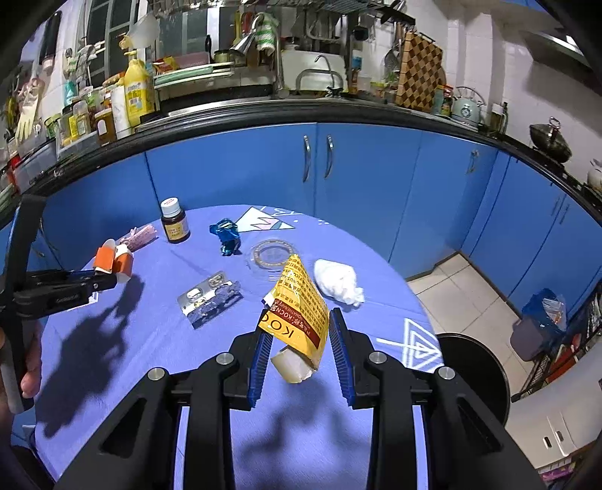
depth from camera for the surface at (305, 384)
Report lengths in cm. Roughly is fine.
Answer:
I'd estimate 20 cm.
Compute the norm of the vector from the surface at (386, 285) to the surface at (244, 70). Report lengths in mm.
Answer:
roughly 947 mm
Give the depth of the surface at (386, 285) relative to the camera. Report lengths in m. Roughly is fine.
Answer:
The camera is 0.29 m from the surface at (386, 285).
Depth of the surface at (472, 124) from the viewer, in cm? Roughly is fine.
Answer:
91 cm from the camera.
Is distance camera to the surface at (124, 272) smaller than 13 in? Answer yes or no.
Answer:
Yes.
